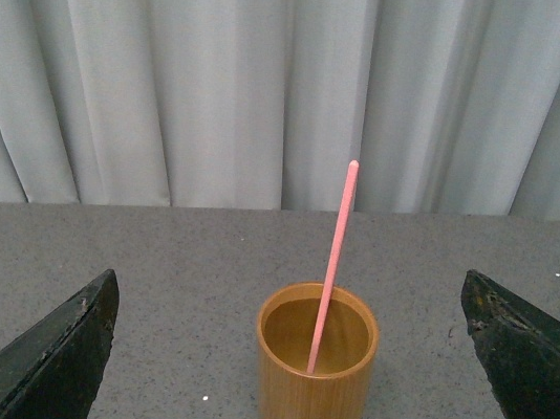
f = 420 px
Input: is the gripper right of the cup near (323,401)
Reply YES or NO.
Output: NO
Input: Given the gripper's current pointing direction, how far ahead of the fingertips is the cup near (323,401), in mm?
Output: 84
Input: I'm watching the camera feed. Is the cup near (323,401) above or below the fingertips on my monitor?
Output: below
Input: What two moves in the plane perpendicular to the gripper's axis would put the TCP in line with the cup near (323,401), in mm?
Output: 40 to the right; 181 down
